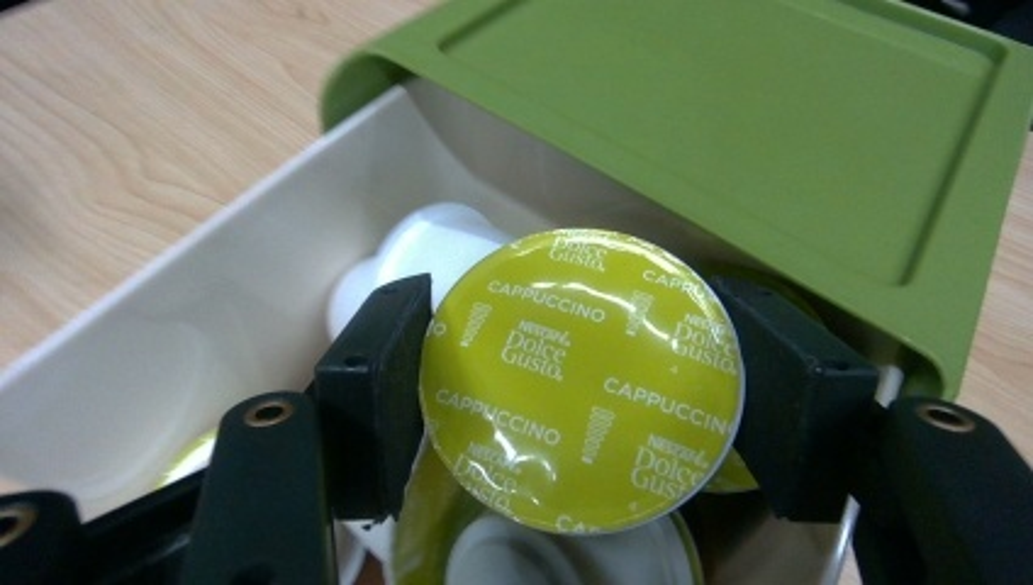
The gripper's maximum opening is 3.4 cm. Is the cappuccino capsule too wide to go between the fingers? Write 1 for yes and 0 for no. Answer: 1
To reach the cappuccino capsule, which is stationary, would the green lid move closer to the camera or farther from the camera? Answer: Closer.
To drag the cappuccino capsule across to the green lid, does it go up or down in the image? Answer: Up.
